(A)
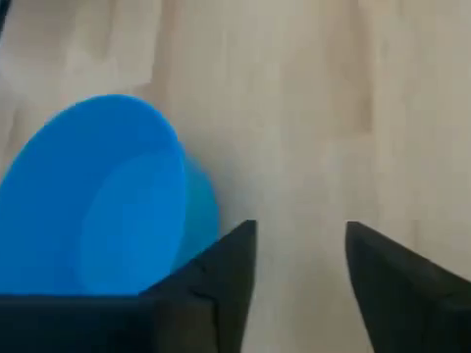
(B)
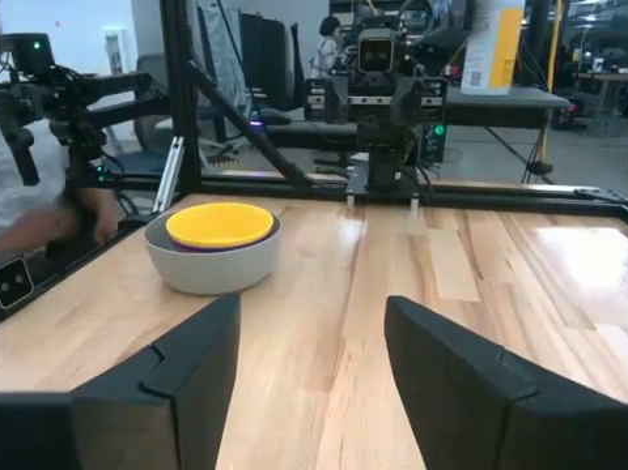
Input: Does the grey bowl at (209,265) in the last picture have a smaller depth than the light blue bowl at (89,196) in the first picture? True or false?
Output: False
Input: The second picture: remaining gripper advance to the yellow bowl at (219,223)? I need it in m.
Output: Around 0.376 meters
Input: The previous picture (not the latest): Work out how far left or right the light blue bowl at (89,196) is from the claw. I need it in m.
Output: Left 0.121 meters
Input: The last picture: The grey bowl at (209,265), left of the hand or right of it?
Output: Left
